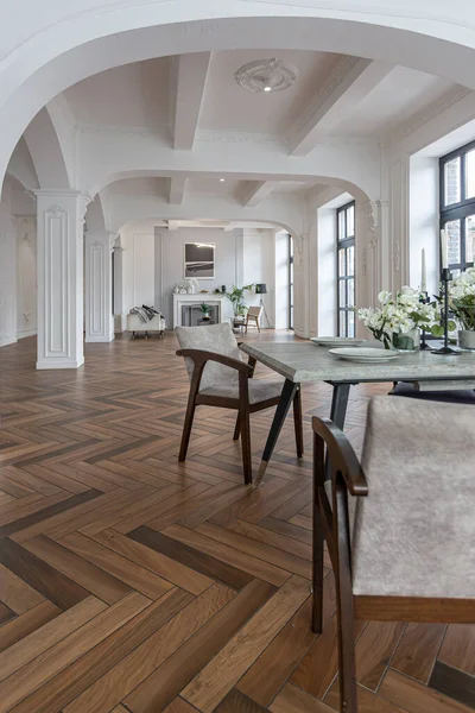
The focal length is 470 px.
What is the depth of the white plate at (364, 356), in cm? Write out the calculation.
Opposite edges: (329, 352), (400, 355)
True size: about 26.7 cm
Apparent size = sqrt((400 - 329)^2 + (355 - 352)^2) = 71 px
Distance = focal length * true size / apparent size = 470 * 26.7 / 71 = 176.7 cm
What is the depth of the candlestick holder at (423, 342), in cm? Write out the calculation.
Opposite edges: (424, 289), (424, 350)
True size: about 28.3 cm
Apparent size = 350 - 289 = 61 px
Distance = focal length * true size / apparent size = 470 * 28.3 / 61 = 218.0 cm
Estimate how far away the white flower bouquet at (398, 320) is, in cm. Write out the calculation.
Opposite edges: (363, 325), (435, 302)
True size: about 32.3 cm
Apparent size = sqrt((435 - 363)^2 + (325 - 302)^2) = 76 px
Distance = focal length * true size / apparent size = 470 * 32.3 / 76 = 199.7 cm
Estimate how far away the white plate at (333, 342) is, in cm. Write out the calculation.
Opposite edges: (312, 342), (364, 341)
True size: about 25.3 cm
Apparent size = sqrt((364 - 312)^2 + (342 - 341)^2) = 52 px
Distance = focal length * true size / apparent size = 470 * 25.3 / 52 = 228.7 cm
